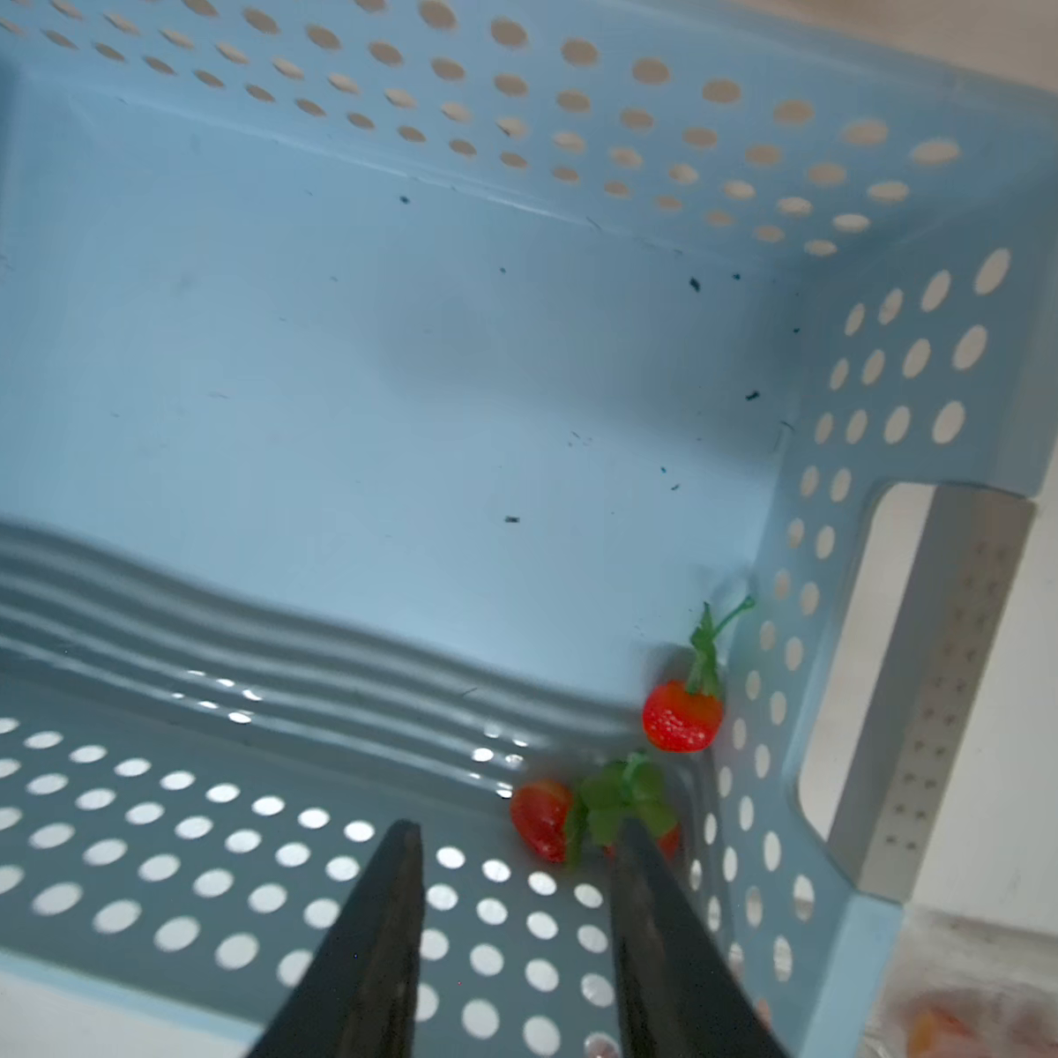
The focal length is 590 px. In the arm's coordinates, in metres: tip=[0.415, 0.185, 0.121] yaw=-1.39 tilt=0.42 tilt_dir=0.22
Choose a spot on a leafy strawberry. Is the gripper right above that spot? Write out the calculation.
Leafy strawberry: pixel (681, 707)
Where the gripper would land: (502, 672)
Offset right in the image ~ 0.056 m
Offset up in the image ~ -0.006 m
Image right, in the arm's axes = (cos(yaw), sin(yaw)) = (cos(-1.39), sin(-1.39)) = (0.180, -0.984)
Image up, in the arm's axes = (-sin(yaw), cos(yaw)) = (0.984, 0.180)
Move = offset right * image right + offset up * image up = 0.056 * (0.180, -0.984) + (-0.006) * (0.984, 0.180) = (0.004, -0.056) m
New position = tip + move = (0.415, 0.185) + (0.004, -0.056) = (0.419, 0.129) m
Length of the move = sqrt(0.004**2 + (-0.056)**2) = 0.056 m
Lined up (within 0.02 m)? 0.056 >= 0.02, so no
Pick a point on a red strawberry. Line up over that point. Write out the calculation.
Red strawberry: pixel (540, 806)
Where the gripper would land: (502, 672)
Offset right in the image ~ 0.012 m
Offset up in the image ~ -0.038 m
Image right, in the arm's axes = (cos(yaw), sin(yaw)) = (cos(-1.39), sin(-1.39)) = (0.180, -0.984)
Image up, in the arm's axes = (-sin(yaw), cos(yaw)) = (0.984, 0.180)
Move = offset right * image right + offset up * image up = 0.012 * (0.180, -0.984) + (-0.038) * (0.984, 0.180) = (-0.035, -0.019) m
New position = tip + move = (0.415, 0.185) + (-0.035, -0.019) = (0.380, 0.166) m
Length of the move = sqrt((-0.035)**2 + (-0.019)**2) = 0.040 m
Lined up before moving (within 0.02 m)? 0.040 >= 0.02, so no
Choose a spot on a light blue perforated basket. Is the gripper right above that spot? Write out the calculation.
Light blue perforated basket: pixel (341, 350)
Where the gripper would land: (502, 672)
Offset right in the image ~ -0.054 m
Offset up in the image ~ 0.099 m
Image right, in the arm's axes = (cos(yaw), sin(yaw)) = (cos(-1.39), sin(-1.39)) = (0.180, -0.984)
Image up, in the arm's axes = (-sin(yaw), cos(yaw)) = (0.984, 0.180)
Move = offset right * image right + offset up * image up = -0.054 * (0.180, -0.984) + 0.099 * (0.984, 0.180) = (0.088, 0.071) m
New position = tip + move = (0.415, 0.185) + (0.088, 0.071) = (0.503, 0.256) m
Length of the move = sqrt(0.088**2 + 0.071**2) = 0.113 m
Lined up (within 0.02 m)? 0.113 >= 0.02, so no
